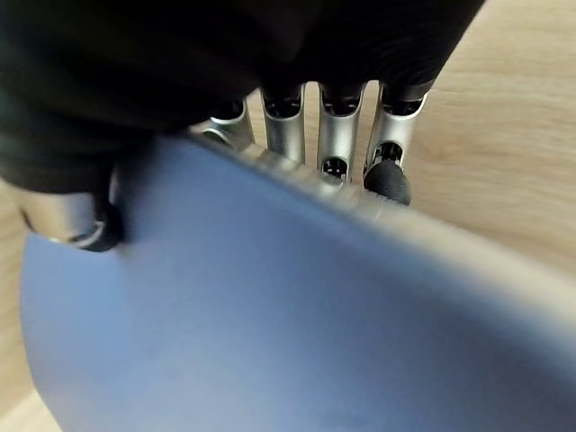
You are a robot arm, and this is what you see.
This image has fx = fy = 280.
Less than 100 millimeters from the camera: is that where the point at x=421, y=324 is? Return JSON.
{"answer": true}
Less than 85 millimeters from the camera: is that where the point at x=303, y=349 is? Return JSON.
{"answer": true}
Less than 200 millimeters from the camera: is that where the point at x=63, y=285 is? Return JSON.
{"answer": true}
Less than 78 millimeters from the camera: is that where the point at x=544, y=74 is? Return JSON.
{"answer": false}
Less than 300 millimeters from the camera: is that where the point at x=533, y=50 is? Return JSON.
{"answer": true}
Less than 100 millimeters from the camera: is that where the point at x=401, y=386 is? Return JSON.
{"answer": true}
